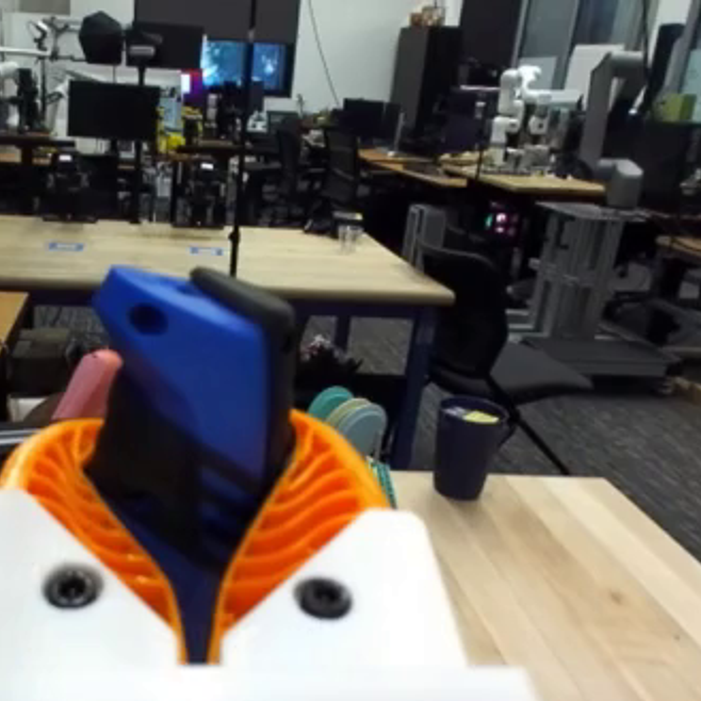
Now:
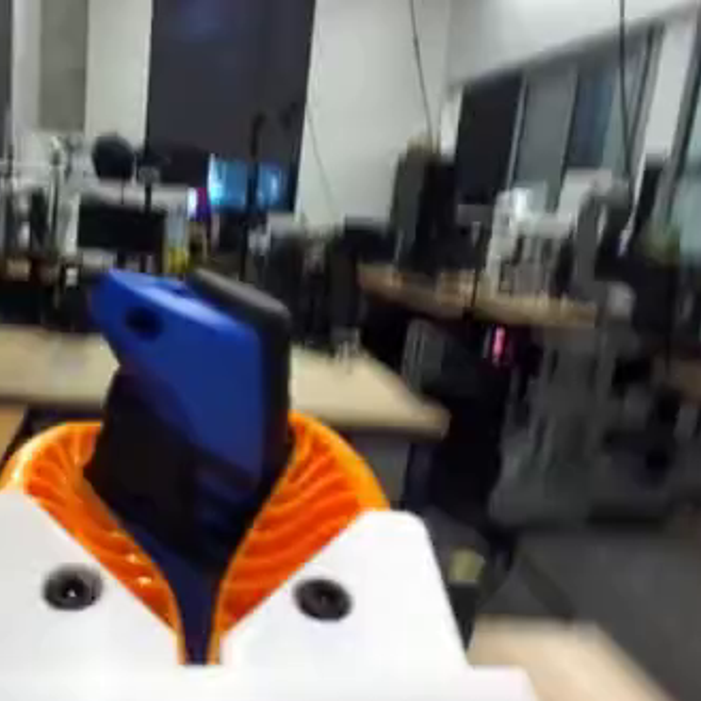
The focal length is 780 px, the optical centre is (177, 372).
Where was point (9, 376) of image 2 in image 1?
[7, 263]
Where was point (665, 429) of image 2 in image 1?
[667, 299]
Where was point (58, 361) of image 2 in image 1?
[56, 247]
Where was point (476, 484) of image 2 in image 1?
[480, 351]
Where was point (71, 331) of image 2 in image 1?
[68, 220]
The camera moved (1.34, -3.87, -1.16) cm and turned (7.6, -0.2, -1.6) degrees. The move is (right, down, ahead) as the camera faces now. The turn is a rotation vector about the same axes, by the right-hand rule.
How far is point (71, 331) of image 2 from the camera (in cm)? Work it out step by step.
Same point in image 1: (68, 220)
Lens distortion: small
Corrected for the turn = (68, 220) rotated by (-7.6, 0.2, 1.6) degrees = (75, 322)
Disparity in y = 322 - 331 = -9 px, too small to triangulate
Estimated depth ≈ 287.7 cm
